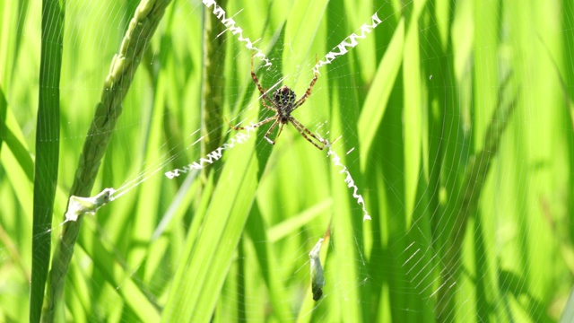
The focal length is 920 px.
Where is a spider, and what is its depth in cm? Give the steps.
Location: (283, 110)
Endpoints: (251, 76), (324, 145)
Size in the image = √((324 - 251)² + (145 - 76)²) = 100 px
Real size ≈ 3.5 cm
Distance = focal length · real size / size in the image = 920 · 3.5 / 100 = 32.2 cm
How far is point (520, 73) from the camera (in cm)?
28.6
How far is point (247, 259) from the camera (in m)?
0.285
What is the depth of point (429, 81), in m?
0.288
